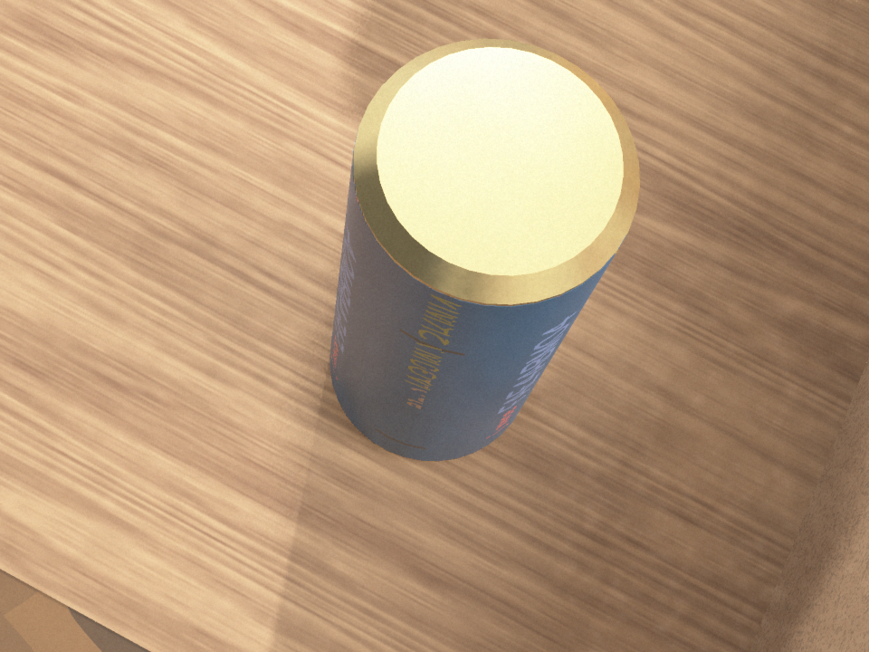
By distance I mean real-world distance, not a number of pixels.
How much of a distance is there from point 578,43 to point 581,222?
17.7 cm

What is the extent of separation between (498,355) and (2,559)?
0.150m

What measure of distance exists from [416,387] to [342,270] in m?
0.030

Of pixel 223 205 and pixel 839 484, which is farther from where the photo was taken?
pixel 223 205

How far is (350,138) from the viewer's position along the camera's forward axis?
0.410 m

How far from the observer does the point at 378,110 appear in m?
0.267

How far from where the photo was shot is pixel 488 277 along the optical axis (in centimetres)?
25.8

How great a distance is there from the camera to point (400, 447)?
0.371 metres

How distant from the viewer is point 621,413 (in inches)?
15.48

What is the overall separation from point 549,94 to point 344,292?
2.73 inches

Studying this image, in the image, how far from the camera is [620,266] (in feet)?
1.333

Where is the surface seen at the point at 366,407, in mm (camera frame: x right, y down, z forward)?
(-17, 20, 355)

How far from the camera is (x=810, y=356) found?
0.404m

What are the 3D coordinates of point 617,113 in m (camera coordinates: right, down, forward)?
(0.034, -0.040, 0.273)

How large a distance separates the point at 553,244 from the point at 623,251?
0.494 ft

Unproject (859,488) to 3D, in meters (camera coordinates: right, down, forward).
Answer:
(0.102, 0.039, 0.352)

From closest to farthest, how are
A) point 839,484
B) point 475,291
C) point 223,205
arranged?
point 475,291, point 839,484, point 223,205

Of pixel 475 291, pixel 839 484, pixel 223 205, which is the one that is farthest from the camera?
pixel 223 205

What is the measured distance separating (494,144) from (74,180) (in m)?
0.171

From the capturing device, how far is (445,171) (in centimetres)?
26.3

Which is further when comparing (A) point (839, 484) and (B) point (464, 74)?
(A) point (839, 484)

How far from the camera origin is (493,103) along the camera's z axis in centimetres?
26.8

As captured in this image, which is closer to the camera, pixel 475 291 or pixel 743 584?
pixel 475 291
